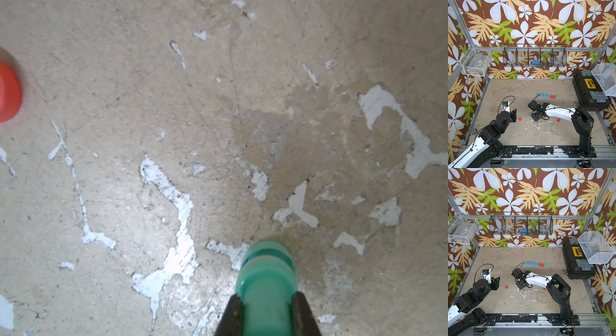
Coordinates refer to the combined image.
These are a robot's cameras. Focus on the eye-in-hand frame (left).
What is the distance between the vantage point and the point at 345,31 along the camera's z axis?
10.1cm

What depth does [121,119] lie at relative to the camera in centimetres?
11.9

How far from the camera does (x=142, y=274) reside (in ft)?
0.424

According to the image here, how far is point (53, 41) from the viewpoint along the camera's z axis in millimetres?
117

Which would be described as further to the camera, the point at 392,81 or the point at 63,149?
the point at 63,149

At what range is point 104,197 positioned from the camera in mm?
125

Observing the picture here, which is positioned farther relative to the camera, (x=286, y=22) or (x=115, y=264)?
(x=115, y=264)

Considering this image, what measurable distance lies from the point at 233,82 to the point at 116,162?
0.063 meters

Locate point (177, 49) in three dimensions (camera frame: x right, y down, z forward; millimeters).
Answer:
(-19, -47, 111)

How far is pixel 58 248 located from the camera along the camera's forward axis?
132mm

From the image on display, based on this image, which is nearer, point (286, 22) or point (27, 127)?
point (286, 22)

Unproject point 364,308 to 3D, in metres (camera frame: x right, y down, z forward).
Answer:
(0.072, 0.067, 0.118)

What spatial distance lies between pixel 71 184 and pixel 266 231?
0.092 metres

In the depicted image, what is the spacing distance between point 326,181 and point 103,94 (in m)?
0.106

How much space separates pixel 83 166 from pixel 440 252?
175mm

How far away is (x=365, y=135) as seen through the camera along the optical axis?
0.348ft

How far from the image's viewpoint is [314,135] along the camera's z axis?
10.9 cm
